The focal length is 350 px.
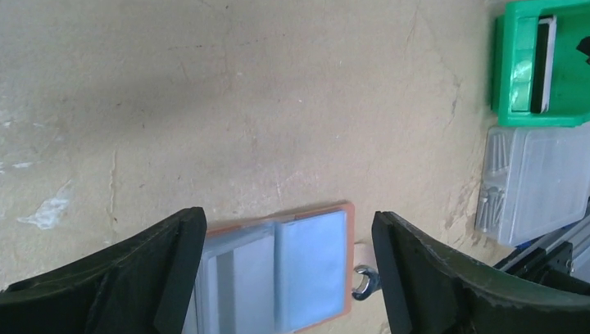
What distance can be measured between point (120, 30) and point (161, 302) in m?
0.152

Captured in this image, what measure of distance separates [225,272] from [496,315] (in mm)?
196

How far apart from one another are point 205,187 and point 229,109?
2.12 inches

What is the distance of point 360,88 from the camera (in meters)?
0.286

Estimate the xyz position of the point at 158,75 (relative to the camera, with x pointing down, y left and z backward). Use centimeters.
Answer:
(-5.3, 8.0, -20.7)

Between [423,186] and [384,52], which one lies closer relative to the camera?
[384,52]

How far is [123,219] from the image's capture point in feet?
0.700

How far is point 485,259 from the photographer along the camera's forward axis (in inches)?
17.82

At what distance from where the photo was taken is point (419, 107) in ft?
1.073

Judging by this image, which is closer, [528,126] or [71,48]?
[71,48]

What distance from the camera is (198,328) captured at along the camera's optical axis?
0.229 m

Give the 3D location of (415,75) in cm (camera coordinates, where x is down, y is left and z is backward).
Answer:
(-8.3, -10.9, -31.6)

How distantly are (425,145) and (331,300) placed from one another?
0.172m

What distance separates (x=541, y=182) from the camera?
39.6 cm

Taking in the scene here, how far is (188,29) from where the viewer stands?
0.687ft

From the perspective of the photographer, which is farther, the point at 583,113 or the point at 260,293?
the point at 583,113

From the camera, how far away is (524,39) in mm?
330

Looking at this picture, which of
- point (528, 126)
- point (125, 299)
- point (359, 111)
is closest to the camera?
point (125, 299)

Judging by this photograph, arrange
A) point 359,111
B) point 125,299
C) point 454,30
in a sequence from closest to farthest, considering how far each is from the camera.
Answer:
point 125,299, point 359,111, point 454,30

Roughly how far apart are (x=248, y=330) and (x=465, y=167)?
0.929 ft

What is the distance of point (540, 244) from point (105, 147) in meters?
0.595

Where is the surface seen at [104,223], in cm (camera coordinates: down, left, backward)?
(3.2, 11.1, -20.8)

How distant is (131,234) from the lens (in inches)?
8.58
